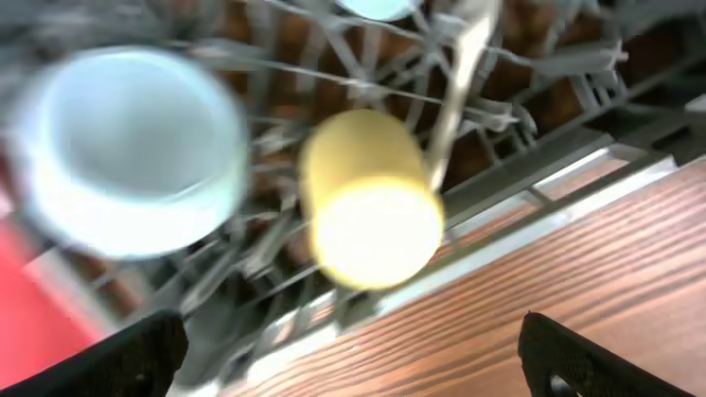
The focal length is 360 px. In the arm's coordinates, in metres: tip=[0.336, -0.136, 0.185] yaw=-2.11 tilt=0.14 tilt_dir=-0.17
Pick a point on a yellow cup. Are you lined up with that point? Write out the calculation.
Yellow cup: pixel (373, 210)
Spot straight below the gripper: (358, 231)
Error right in the image: about 0.007 m
Error up in the image: about 0.010 m
Image right, in the arm's axes = (cos(yaw), sin(yaw)) = (cos(-2.11), sin(-2.11)) = (-0.513, -0.858)
Image up, in the arm's axes = (-sin(yaw), cos(yaw)) = (0.858, -0.513)
Move = error right * image right + error up * image up = 0.007 * (-0.513, -0.858) + 0.010 * (0.858, -0.513) = (0.005, -0.011) m
New position = tip + move = (0.336, -0.136) + (0.005, -0.011) = (0.341, -0.147) m
Length of the move = sqrt(0.005^2 + (-0.011)^2) = 0.012 m
Lined up (within 0.02 m)? 0.012 < 0.02, so yes
